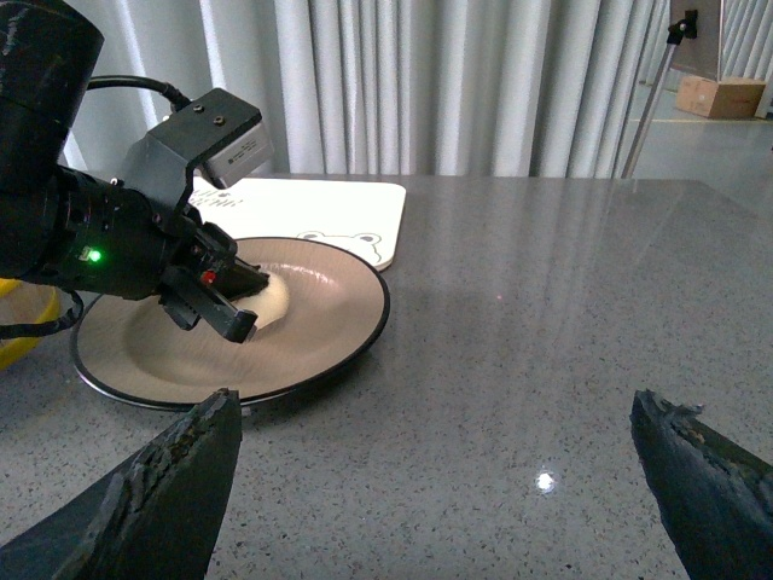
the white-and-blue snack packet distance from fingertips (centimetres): not in the image
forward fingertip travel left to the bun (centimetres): 23
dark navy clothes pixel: not visible
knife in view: false
